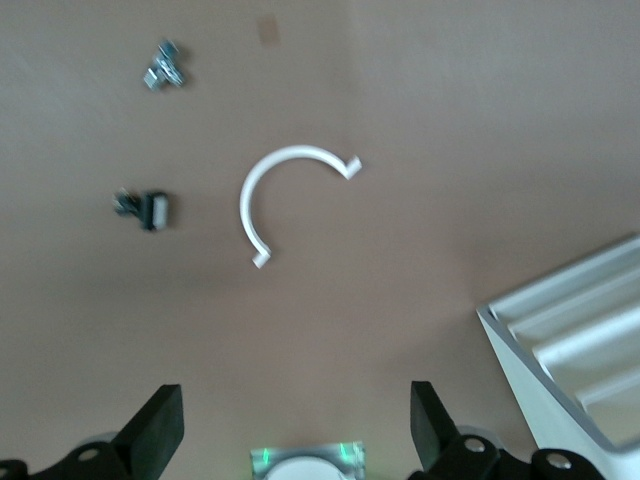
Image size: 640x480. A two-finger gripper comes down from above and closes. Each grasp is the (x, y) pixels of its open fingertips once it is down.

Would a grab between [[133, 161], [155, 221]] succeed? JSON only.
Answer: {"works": false, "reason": "finger_hits_object"}

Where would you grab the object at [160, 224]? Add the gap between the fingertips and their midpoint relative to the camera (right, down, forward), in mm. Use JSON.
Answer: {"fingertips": [[146, 239], [149, 175]], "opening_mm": 89, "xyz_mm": [-234, -48, 517]}

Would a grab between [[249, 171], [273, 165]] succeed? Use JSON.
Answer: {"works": false, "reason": "slips"}

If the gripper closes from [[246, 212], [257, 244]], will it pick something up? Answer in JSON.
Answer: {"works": false, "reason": "too_narrow"}

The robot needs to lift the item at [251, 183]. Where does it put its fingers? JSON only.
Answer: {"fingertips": [[252, 159], [270, 177]]}

